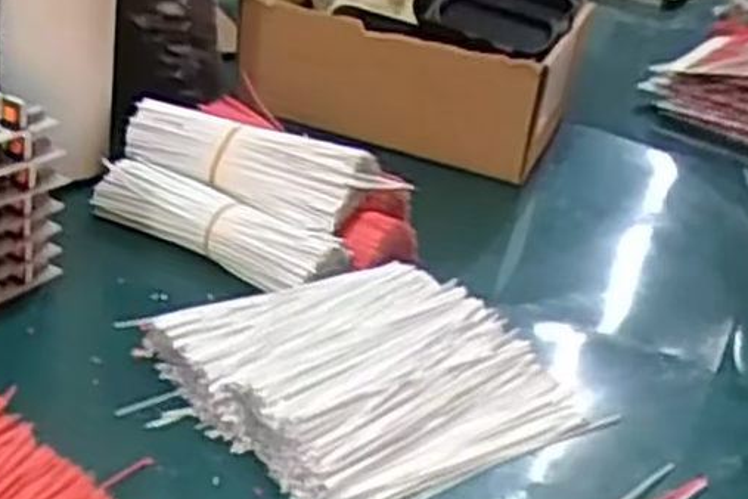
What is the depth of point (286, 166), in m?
0.567
